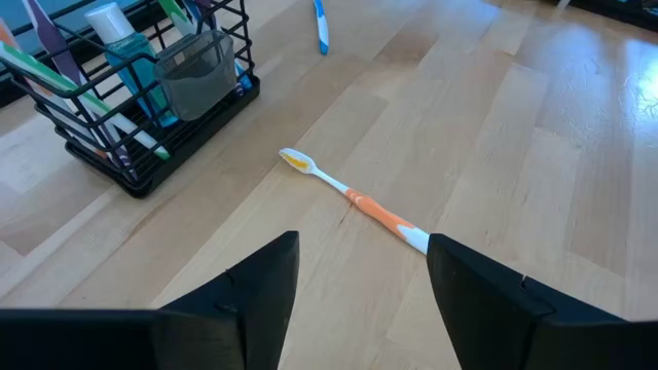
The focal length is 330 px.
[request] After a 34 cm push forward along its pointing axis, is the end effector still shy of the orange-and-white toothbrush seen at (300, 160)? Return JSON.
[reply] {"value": false}
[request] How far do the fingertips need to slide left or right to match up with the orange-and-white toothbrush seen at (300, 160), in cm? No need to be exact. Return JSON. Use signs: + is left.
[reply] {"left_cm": 4}
